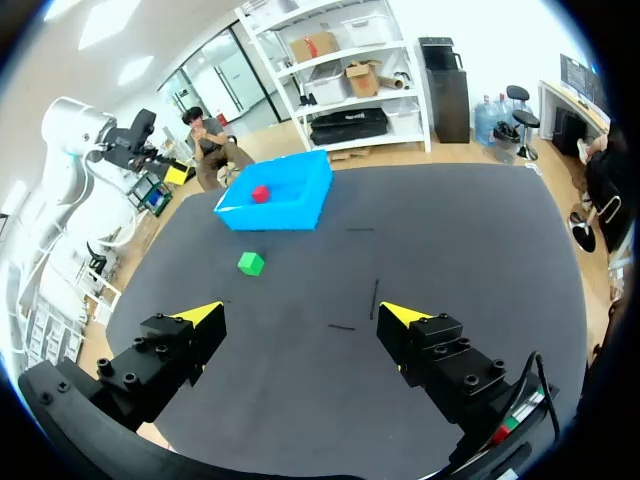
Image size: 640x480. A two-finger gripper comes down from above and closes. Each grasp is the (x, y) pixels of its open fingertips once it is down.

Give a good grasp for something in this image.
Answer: [[237, 279], [271, 253]]

